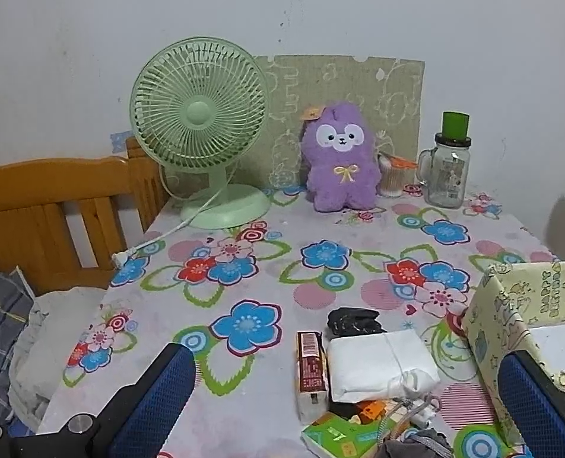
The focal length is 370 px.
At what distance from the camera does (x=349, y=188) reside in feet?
2.136

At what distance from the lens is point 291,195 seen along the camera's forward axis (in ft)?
2.455

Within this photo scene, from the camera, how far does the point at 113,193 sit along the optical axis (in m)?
0.761

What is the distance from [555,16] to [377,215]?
0.683 metres

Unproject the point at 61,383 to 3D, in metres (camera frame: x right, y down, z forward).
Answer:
(-0.256, 0.164, 0.328)

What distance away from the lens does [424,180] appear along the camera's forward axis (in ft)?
2.444

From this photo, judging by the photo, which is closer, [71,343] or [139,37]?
[71,343]

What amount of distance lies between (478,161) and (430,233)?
0.332 meters

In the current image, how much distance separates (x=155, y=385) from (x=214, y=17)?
728 millimetres

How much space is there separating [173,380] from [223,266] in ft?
1.428

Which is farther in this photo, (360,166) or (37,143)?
(37,143)

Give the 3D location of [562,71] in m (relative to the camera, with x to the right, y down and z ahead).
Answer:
(0.666, -0.408, 0.642)

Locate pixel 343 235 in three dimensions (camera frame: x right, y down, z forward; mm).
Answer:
(98, 11, 587)

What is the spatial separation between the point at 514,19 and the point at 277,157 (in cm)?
63.5

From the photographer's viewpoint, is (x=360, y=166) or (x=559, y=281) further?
(x=360, y=166)

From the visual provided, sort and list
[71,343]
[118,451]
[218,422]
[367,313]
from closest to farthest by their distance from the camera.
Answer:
1. [118,451]
2. [218,422]
3. [367,313]
4. [71,343]

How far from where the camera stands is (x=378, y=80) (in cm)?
69.5

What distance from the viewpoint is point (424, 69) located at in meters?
0.678

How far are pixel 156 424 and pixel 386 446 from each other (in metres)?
0.203

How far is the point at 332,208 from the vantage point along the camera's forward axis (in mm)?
667

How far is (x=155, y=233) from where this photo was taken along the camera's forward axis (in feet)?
2.074

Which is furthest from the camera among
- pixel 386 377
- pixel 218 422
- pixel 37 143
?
pixel 37 143

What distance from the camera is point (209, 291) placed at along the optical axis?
0.474m
